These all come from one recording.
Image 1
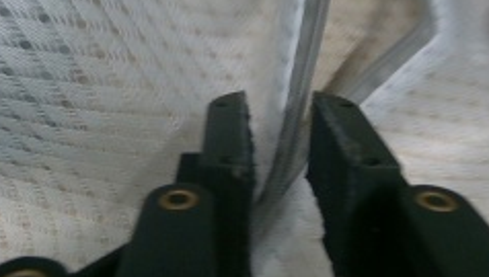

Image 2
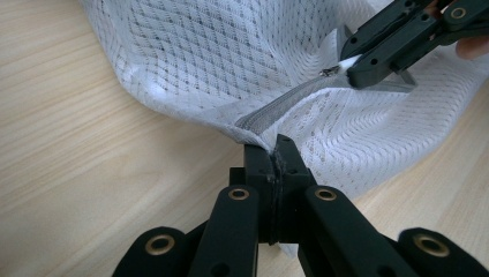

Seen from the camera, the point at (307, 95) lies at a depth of 0.114 metres.
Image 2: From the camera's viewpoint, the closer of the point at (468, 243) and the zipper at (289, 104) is the zipper at (289, 104).
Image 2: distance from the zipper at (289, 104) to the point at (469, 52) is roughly 0.109 metres
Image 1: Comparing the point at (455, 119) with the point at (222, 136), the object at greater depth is the point at (455, 119).
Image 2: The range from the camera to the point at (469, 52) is 0.130 metres.
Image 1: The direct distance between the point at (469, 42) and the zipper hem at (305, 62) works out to 0.059 metres.
